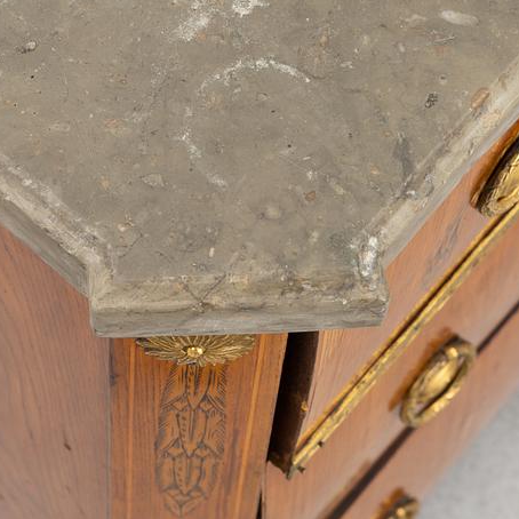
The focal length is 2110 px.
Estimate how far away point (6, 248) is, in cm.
88.6
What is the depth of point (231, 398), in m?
0.893
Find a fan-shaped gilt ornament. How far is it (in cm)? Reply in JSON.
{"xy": [197, 348], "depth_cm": 84.3}
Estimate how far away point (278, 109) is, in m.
0.840
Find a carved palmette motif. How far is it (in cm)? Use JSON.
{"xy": [190, 436], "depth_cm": 91.4}
